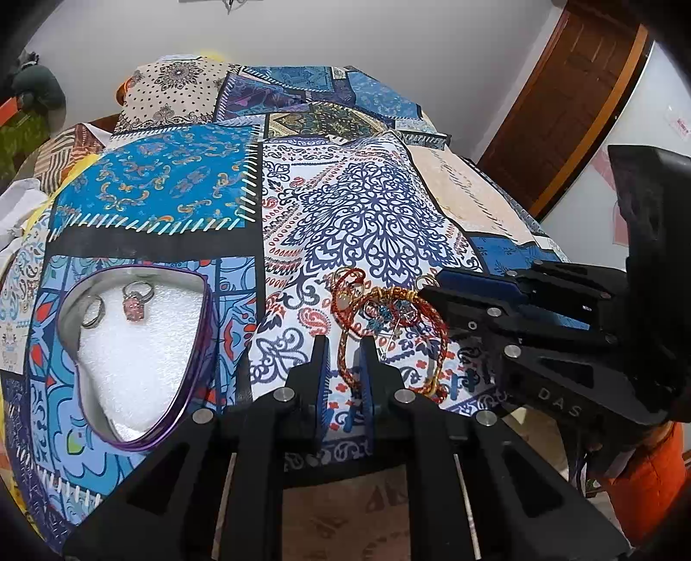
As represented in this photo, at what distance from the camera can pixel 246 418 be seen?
6.5 centimetres

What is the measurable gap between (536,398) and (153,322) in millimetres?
174

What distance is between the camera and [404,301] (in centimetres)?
14.1

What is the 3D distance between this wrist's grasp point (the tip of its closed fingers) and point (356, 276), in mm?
39

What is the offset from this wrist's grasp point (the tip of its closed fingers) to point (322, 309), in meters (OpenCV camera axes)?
(-0.011, -0.019, -0.001)

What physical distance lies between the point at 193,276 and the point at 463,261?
17.6 cm

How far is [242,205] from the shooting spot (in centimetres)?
20.7

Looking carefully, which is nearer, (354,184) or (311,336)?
(311,336)

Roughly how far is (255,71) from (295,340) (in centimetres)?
68.4

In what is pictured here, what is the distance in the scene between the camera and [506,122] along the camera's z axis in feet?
5.09

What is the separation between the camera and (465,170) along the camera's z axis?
36.6 centimetres

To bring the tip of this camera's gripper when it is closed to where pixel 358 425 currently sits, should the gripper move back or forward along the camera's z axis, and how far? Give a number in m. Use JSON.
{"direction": "back", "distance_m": 0.040}

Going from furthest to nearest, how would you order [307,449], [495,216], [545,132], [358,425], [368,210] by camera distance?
[545,132] → [495,216] → [368,210] → [358,425] → [307,449]

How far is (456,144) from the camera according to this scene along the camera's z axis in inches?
72.71

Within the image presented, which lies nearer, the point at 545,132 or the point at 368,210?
the point at 368,210

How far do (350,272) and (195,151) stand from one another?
0.23 m

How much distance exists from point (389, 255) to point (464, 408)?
0.10m

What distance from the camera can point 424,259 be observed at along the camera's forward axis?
167mm

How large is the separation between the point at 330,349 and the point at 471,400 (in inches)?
2.76

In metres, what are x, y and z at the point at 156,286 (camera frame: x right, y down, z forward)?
(-0.108, 0.005, 0.122)

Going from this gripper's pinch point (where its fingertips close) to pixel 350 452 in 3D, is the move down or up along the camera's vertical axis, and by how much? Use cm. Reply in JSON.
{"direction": "down", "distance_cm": 2.8}

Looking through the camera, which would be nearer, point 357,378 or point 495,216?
point 357,378

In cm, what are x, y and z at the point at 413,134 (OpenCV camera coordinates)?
(15.2, -32.8, 52.9)

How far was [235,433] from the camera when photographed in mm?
63

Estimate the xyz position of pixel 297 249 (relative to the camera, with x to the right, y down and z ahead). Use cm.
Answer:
(-3.2, -1.9, 17.1)

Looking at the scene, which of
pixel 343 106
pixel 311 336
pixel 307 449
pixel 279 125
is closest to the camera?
pixel 307 449

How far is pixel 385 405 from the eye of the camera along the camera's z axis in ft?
0.25
